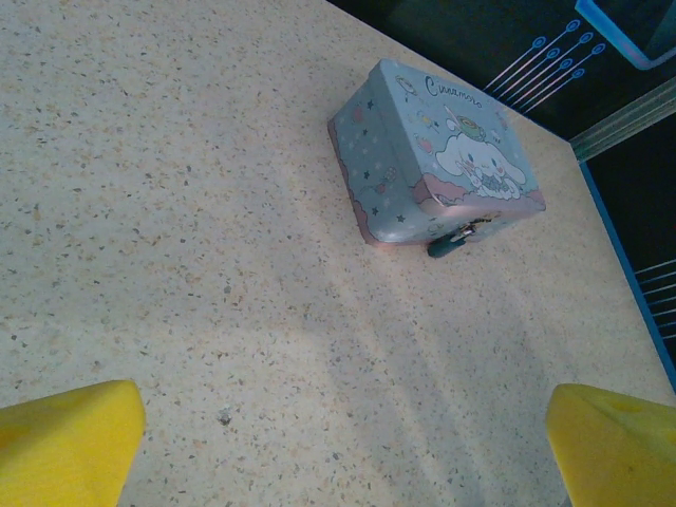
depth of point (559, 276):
51 cm
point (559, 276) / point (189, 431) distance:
47 cm
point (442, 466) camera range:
29 cm
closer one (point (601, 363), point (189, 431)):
point (189, 431)
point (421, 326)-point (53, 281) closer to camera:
point (53, 281)
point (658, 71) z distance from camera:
65 cm
